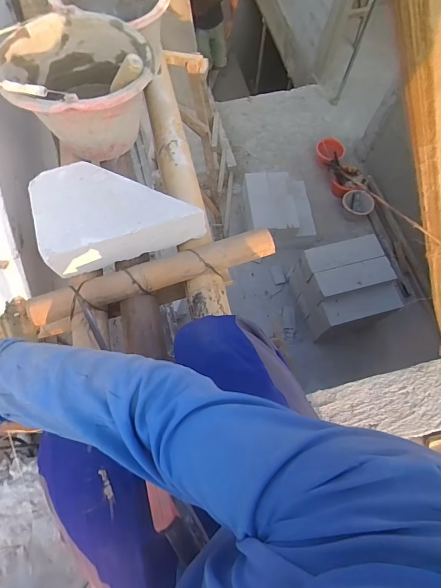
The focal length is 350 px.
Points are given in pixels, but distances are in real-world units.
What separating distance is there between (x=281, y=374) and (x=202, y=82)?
6.359ft

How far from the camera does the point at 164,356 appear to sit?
69.3cm

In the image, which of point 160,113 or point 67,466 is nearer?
point 67,466

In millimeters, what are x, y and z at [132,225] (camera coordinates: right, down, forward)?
(-167, -129, 664)

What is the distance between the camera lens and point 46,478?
1.640 ft

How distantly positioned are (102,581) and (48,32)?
0.980 metres

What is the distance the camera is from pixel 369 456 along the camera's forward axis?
0.592 feet

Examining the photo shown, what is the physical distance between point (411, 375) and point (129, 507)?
0.623 metres

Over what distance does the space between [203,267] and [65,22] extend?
591mm

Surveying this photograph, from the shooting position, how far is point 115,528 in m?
0.445

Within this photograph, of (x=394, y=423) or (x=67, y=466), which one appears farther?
(x=394, y=423)

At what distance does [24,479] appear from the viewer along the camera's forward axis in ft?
2.186

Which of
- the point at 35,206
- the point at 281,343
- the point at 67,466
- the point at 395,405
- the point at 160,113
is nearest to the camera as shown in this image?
the point at 67,466

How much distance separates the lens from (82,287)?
70.2 centimetres

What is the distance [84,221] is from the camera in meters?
0.661

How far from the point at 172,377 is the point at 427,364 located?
0.688 meters

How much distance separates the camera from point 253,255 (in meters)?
0.734

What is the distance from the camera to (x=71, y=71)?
81.5 cm

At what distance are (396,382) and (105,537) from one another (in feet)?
2.042

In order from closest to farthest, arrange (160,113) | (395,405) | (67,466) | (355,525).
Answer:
(355,525)
(67,466)
(395,405)
(160,113)

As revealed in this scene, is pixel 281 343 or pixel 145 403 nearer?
pixel 145 403

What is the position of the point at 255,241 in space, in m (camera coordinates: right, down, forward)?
(0.073, -0.111, 0.739)

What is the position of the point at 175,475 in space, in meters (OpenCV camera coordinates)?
(-0.033, 0.132, 0.256)
